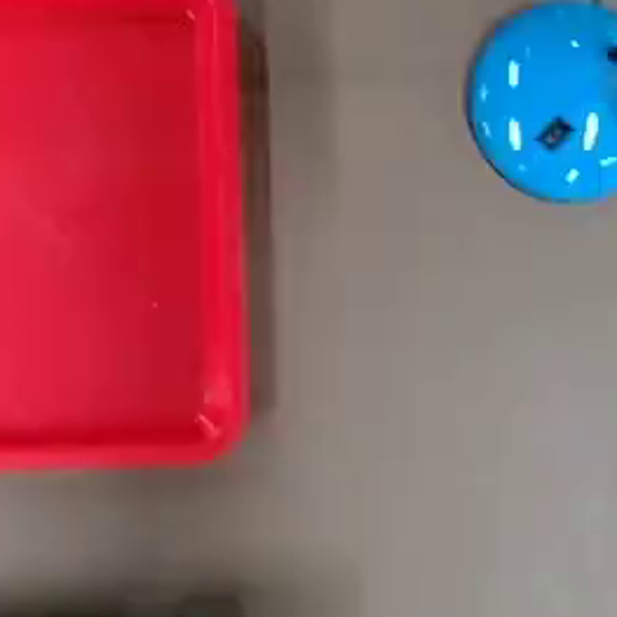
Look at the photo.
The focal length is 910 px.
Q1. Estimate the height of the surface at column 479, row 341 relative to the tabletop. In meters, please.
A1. roughly 0.000 m

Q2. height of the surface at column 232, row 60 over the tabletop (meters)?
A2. roughly 0.033 m

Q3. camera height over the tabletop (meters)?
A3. roughly 0.629 m

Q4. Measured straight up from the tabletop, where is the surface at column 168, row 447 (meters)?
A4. roughly 0.034 m

